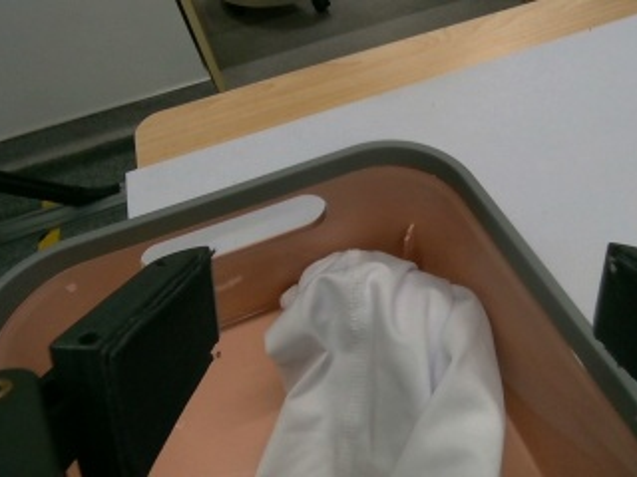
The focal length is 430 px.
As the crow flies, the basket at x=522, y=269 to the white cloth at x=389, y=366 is 2 in.
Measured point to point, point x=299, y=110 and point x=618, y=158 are 10 in apart.
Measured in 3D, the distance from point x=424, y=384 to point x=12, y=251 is 52 in.
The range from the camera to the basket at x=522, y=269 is 6 in.
